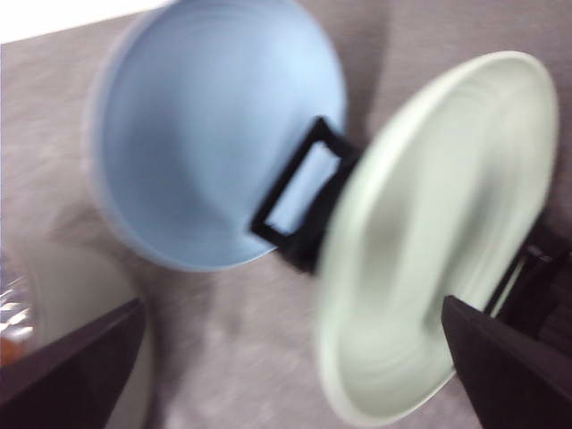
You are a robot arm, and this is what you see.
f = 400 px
> Estimate depth: pixel (96, 278). Round it.
36cm or so.
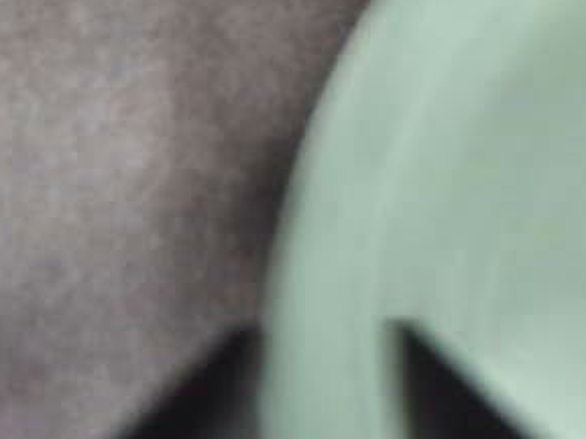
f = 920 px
> Estimate depth: pixel (275, 120). Round it.
14cm or so.
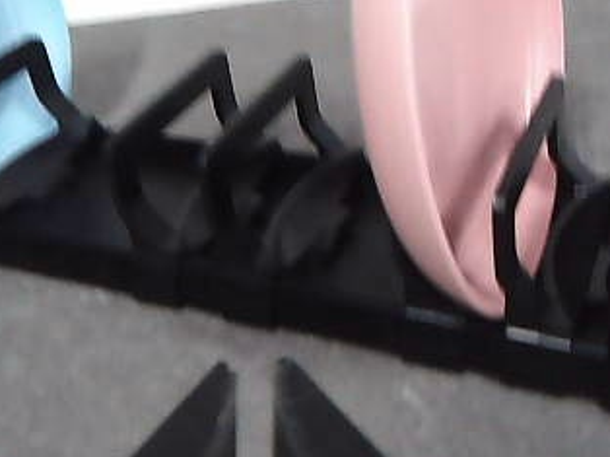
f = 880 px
> Estimate depth: pixel (245, 78). Round it.
58cm or so.
